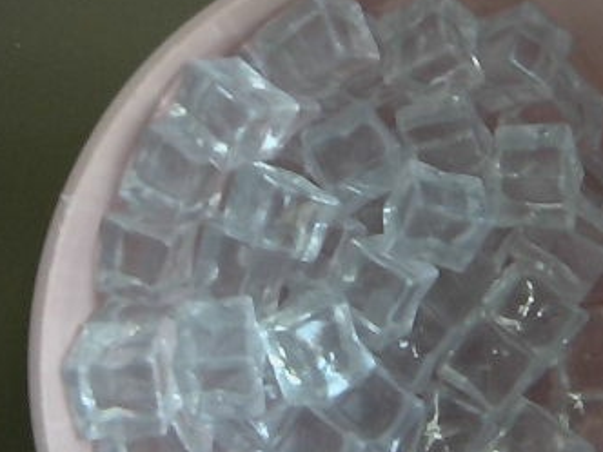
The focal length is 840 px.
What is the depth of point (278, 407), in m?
0.230
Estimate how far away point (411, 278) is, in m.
0.237
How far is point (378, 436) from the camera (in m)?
0.243
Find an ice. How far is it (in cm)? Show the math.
Location: (316, 354)
Edges: (293, 302), (336, 394)
Apparent size = √((336 - 293)² + (394 - 302)²) = 102 px
True size ≈ 2.7 cm
Distance from the camera = focal length · true size / apparent size = 840 · 2.7 / 102 = 22.2 cm
